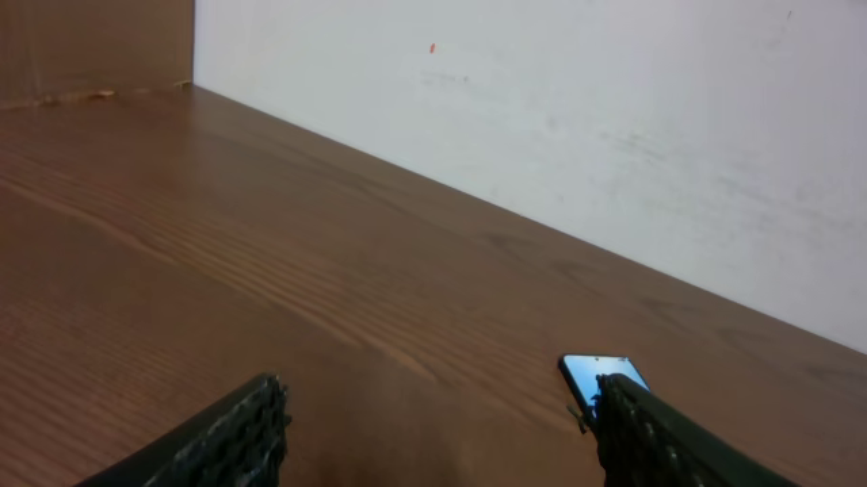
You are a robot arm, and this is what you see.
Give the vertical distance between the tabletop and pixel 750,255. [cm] 6.5 cm
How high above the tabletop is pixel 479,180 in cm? 2.3 cm
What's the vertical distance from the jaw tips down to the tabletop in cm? 16.8 cm
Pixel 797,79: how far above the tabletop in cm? 26.6 cm
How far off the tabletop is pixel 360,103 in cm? 6.5 cm
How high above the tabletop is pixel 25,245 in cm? 0.0 cm
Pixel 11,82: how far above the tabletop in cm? 2.4 cm
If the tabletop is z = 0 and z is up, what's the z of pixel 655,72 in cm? 22.5 cm
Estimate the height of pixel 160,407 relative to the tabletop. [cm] 0.0 cm
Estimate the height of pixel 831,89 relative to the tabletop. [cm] 26.7 cm
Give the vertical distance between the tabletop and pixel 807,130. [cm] 22.3 cm
